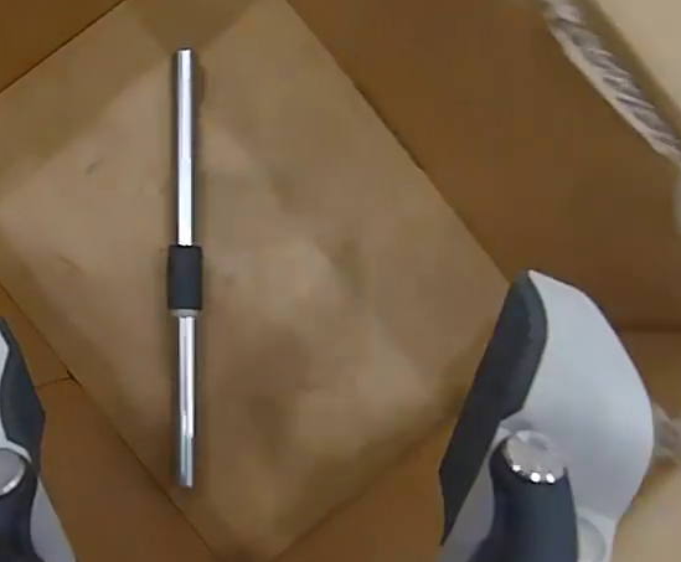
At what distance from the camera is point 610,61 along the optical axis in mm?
199

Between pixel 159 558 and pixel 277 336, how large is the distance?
12.1 centimetres

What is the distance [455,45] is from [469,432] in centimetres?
19.4

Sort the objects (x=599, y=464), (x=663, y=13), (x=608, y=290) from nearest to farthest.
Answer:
(x=599, y=464)
(x=663, y=13)
(x=608, y=290)

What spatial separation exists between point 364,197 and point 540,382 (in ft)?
0.813

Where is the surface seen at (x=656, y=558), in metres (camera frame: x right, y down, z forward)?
(0.089, 0.080, 0.177)

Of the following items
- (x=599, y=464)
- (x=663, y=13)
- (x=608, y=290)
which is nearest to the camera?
(x=599, y=464)

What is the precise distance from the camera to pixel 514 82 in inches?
9.39

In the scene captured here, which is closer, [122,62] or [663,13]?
[663,13]

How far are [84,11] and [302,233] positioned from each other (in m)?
0.167

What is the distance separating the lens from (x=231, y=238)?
0.321 metres

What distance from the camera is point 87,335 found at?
0.998 feet

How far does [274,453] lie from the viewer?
317mm

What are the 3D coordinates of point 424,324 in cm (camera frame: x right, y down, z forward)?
(4.3, 2.8, 33.6)

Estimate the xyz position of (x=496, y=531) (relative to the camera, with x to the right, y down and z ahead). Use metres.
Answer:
(0.020, 0.033, 0.080)

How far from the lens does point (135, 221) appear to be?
31.2cm

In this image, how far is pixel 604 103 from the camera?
20.9 cm

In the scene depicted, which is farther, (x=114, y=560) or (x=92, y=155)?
(x=92, y=155)

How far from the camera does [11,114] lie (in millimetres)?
305

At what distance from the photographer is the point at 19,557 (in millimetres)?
75

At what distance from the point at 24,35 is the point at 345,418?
0.261m

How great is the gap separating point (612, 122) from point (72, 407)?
257 millimetres
